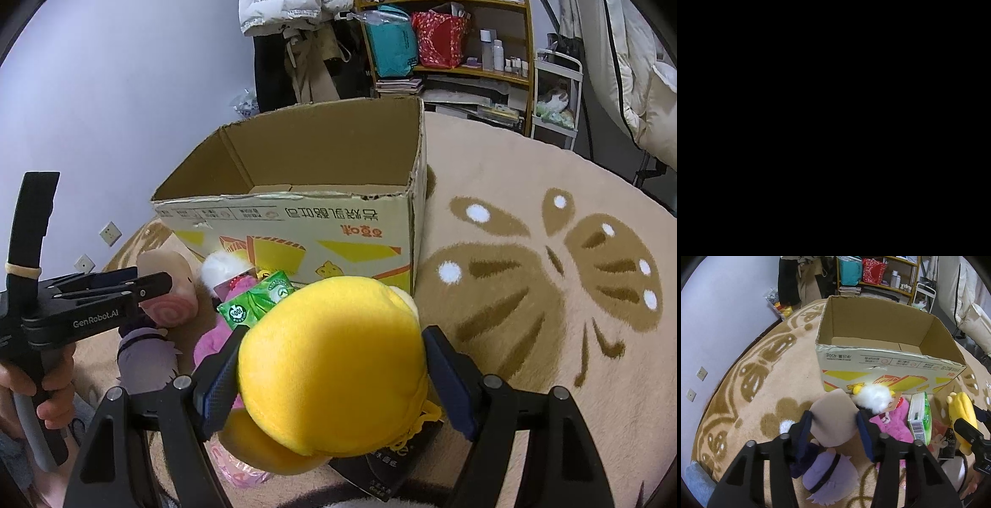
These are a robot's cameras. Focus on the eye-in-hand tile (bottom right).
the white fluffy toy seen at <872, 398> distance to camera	15.3 cm
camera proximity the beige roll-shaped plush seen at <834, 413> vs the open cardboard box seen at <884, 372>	the beige roll-shaped plush
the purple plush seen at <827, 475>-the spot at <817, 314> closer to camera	the purple plush seen at <827, 475>
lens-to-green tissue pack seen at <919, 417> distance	11.6 cm
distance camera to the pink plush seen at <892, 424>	14.5 cm
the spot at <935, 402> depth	18.7 cm
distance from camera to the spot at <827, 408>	11.7 cm
